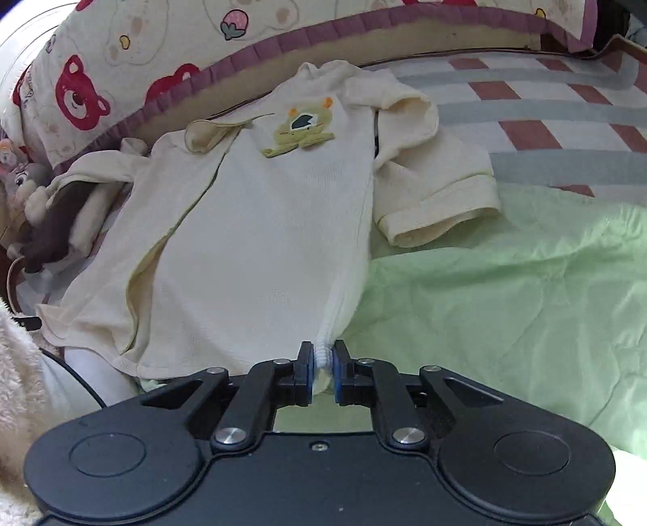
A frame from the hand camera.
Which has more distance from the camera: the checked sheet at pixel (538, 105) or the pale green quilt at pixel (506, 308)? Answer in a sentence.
The checked sheet sits farther back.
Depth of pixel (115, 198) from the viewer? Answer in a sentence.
I'd estimate 0.615m.
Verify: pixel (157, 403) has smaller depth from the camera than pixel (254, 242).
Yes
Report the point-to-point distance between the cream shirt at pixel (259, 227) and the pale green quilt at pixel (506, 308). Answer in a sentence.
They're about 0.223m apart.
